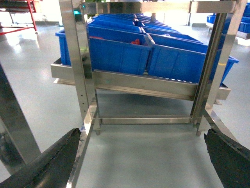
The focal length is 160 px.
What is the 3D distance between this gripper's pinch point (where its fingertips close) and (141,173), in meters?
0.669

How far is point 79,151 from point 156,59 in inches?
22.89

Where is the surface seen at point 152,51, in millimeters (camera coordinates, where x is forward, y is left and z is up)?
(813, -130, 236)

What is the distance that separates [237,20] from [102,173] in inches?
32.41

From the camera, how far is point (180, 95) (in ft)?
2.917

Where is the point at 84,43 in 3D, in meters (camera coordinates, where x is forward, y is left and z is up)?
(0.614, 0.171, 0.212)

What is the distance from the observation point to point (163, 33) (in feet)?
4.822

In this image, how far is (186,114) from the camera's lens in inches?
42.08

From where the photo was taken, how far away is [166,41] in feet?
3.647

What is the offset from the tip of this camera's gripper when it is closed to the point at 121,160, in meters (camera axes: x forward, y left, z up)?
(0.646, 0.038, -0.275)

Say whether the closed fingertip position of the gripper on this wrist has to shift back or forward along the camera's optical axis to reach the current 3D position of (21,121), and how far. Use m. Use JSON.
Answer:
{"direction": "forward", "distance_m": 0.152}

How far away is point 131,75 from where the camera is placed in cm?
82.2

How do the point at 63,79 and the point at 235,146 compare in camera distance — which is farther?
the point at 63,79

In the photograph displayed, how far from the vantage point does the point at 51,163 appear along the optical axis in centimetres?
7.4

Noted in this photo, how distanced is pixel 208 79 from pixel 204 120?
0.720 feet

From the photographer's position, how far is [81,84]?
761mm

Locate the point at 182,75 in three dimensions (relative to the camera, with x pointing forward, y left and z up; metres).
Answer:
(0.889, -0.309, 0.127)

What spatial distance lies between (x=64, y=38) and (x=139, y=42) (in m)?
0.496

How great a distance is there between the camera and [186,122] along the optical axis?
937 mm

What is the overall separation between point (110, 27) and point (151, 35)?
1.527 ft

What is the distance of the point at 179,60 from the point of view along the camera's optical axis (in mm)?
840

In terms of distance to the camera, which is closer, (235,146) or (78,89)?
(235,146)

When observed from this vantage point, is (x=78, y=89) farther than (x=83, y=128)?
Yes

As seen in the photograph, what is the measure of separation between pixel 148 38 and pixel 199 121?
0.550 metres

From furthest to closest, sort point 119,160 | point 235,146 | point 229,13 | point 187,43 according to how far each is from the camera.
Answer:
1. point 187,43
2. point 119,160
3. point 229,13
4. point 235,146

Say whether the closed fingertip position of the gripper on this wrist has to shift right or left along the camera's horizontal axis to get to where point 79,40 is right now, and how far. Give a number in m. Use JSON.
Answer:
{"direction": "left", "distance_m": 0.198}

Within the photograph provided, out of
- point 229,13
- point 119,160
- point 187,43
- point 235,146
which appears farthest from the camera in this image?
point 187,43
